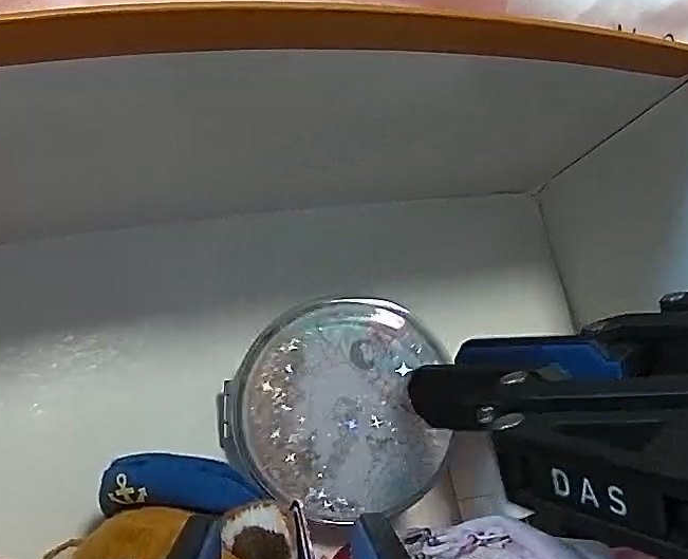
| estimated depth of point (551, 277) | 318 mm |
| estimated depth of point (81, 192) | 222 mm |
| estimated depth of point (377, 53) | 194 mm |
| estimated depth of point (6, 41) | 144 mm |
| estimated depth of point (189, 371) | 247 mm |
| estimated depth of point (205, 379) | 248 mm |
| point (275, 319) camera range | 264 mm |
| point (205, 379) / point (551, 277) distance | 151 mm |
